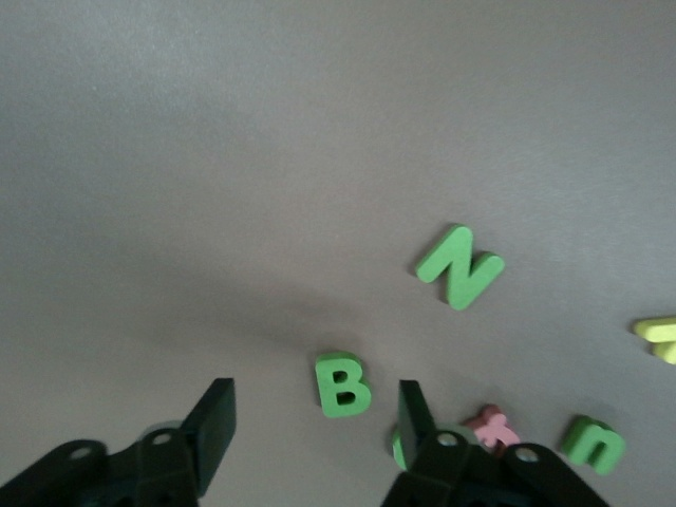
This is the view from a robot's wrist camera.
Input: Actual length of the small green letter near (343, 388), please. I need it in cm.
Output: 3.3 cm.
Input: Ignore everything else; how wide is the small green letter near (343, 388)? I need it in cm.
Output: 2.3 cm.
